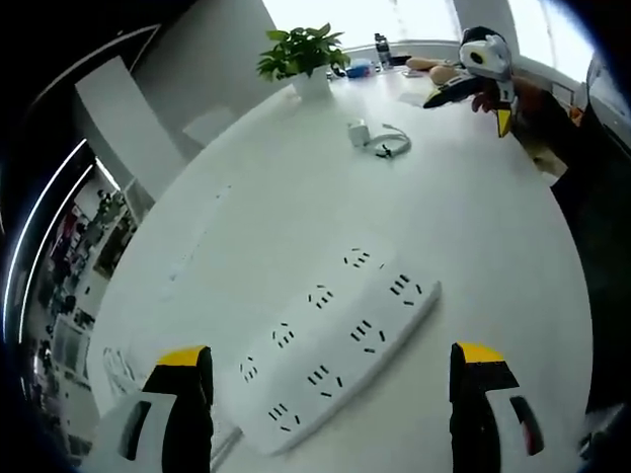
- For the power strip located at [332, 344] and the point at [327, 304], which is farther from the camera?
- the point at [327, 304]
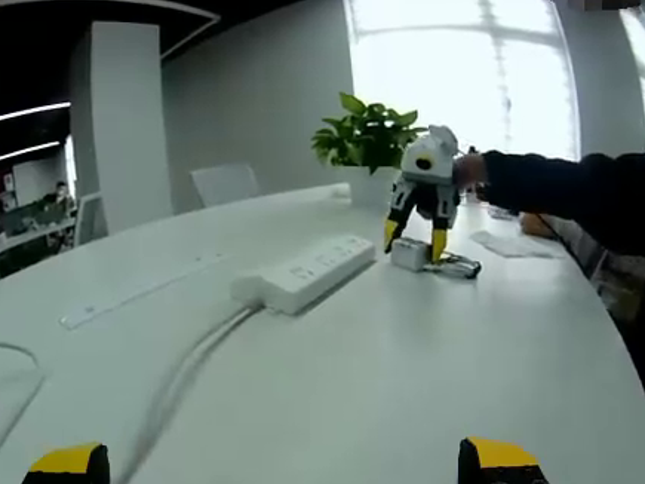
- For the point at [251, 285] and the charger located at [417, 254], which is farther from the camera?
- the charger located at [417, 254]
